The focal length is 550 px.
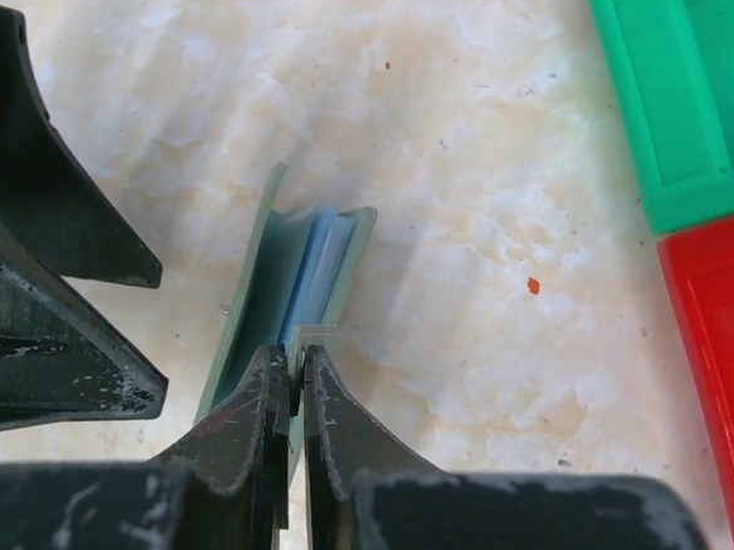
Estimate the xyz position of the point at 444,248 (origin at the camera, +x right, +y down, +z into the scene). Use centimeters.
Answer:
(3.3, -1.1, 24.3)

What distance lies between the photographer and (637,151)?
0.209m

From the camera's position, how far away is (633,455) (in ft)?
0.722

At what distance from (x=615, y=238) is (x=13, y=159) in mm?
242

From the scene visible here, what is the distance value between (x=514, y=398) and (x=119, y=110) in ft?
0.779

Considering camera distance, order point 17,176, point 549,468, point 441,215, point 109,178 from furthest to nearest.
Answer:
1. point 109,178
2. point 441,215
3. point 549,468
4. point 17,176

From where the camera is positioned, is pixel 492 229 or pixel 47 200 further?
pixel 492 229

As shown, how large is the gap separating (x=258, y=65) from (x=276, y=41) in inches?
0.59

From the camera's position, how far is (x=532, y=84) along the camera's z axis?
0.824 ft

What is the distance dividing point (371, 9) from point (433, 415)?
19.2cm

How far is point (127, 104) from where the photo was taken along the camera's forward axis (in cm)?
27.5

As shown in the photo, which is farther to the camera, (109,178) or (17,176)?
(109,178)

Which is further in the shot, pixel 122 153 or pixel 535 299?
pixel 122 153

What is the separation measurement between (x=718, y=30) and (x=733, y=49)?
0.010m

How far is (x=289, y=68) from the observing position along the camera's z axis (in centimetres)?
26.7

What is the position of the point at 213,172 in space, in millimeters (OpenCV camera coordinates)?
(-75, -50, 262)

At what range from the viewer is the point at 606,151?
0.242m

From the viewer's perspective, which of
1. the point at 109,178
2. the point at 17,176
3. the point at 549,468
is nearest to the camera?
the point at 17,176

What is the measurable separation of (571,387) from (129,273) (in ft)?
0.627

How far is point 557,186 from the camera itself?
0.242m

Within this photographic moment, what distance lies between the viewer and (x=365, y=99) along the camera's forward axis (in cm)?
25.9

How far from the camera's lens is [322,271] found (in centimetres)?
18.6

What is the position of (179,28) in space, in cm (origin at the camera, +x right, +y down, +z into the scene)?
(-9.9, -13.0, 27.9)
